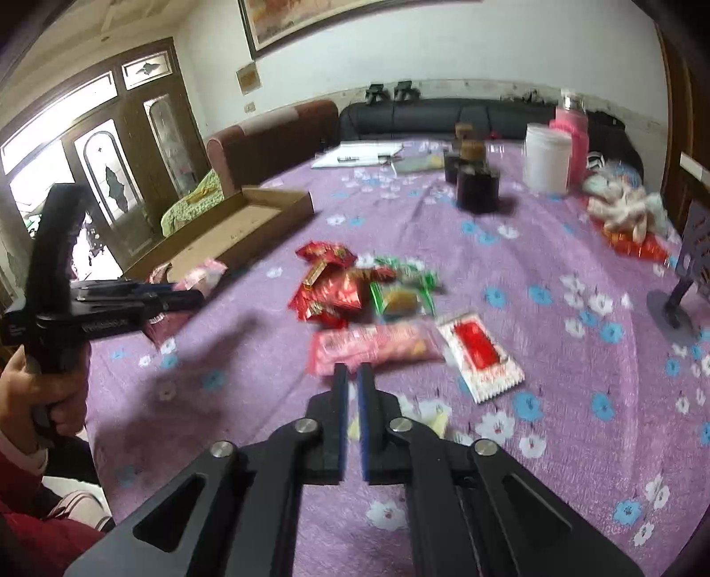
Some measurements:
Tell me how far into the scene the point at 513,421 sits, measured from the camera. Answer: Depth: 13.8 centimetres.
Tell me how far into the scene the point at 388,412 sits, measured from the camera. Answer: Depth: 8.7 centimetres.
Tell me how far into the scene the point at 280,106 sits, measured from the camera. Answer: Depth: 189.9 centimetres.
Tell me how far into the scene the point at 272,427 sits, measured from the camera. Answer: Depth: 16.8 centimetres.
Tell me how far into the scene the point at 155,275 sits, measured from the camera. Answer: Depth: 34.4 centimetres.
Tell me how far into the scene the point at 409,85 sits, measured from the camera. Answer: Depth: 125.7 centimetres.
